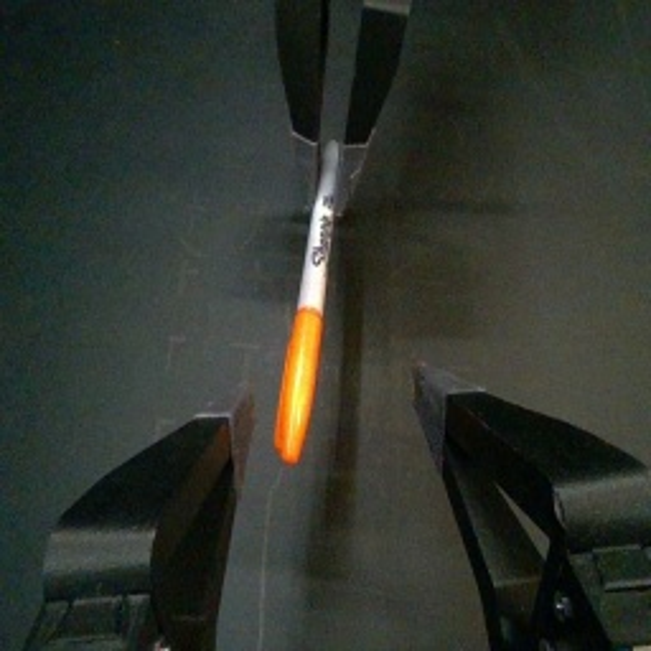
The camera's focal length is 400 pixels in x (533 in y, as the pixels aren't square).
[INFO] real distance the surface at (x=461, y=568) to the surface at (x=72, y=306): 0.234 m
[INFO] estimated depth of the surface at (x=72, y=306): 0.228 m
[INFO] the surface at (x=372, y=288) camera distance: 0.225 m
